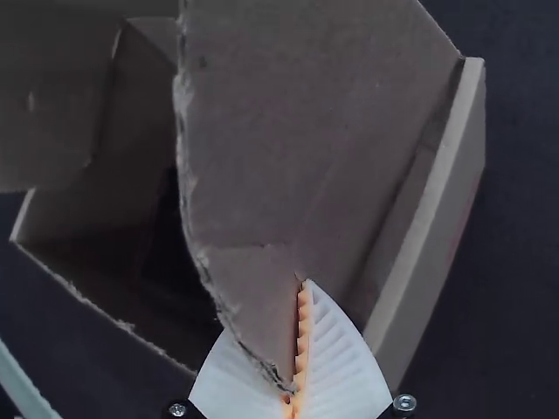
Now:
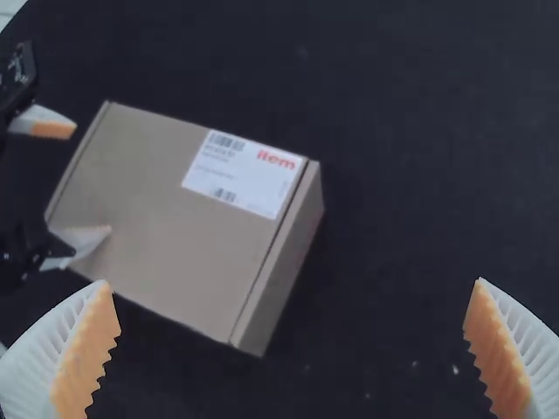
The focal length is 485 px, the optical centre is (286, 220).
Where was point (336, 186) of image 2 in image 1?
[499, 120]
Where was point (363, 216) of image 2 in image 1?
[544, 167]
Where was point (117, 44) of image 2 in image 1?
out of view
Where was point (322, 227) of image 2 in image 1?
[485, 187]
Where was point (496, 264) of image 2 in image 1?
out of view
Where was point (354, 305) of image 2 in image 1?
[537, 319]
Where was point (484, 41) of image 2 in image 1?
out of view
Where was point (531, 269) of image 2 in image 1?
out of view
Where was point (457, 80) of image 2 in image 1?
out of view
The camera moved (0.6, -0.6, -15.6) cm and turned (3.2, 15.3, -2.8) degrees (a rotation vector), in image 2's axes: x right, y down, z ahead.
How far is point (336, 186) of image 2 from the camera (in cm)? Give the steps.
Same point in image 1: (499, 120)
Lens distortion: too large to triangulate
Depth by eye ≈ 39.6 cm
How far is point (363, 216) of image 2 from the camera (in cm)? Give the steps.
Same point in image 1: (544, 167)
Lens distortion: too large to triangulate
Depth by eye ≈ 38.4 cm
